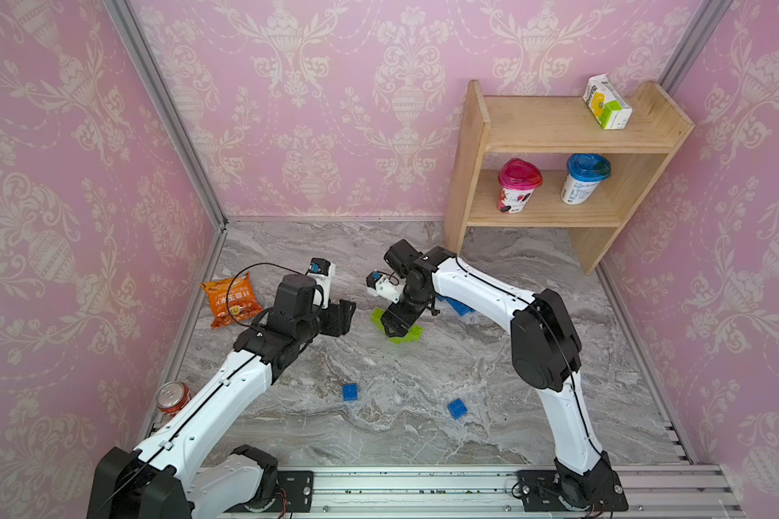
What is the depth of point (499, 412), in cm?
85.4
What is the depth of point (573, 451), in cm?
62.4
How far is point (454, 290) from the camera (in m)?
0.663
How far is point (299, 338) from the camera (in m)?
0.620
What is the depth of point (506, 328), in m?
0.592
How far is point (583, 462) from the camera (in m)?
0.630
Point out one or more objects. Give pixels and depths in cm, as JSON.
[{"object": "blue 2x2 lego", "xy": [457, 409], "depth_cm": 83.9}, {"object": "blue 2x2 lego", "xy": [350, 391], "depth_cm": 86.8}]
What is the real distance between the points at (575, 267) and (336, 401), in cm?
76.9
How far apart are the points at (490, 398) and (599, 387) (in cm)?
26.0
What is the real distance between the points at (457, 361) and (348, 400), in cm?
27.5
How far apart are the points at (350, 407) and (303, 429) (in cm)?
11.0
